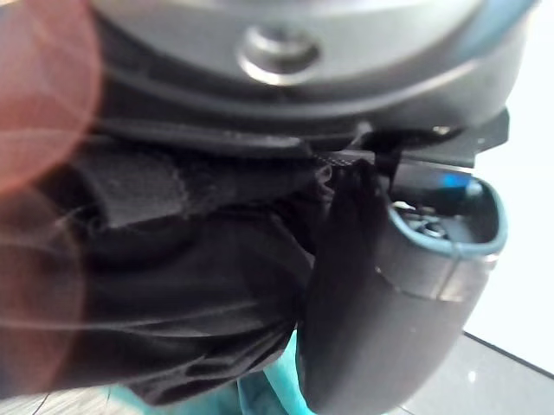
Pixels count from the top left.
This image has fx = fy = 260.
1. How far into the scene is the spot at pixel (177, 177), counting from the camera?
around 6.7 centimetres
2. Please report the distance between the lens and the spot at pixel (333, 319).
around 7.1 centimetres
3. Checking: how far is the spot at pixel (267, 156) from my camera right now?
around 6.9 centimetres
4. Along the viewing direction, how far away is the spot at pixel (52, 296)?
around 7.2 centimetres
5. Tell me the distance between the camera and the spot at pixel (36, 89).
around 5.0 centimetres
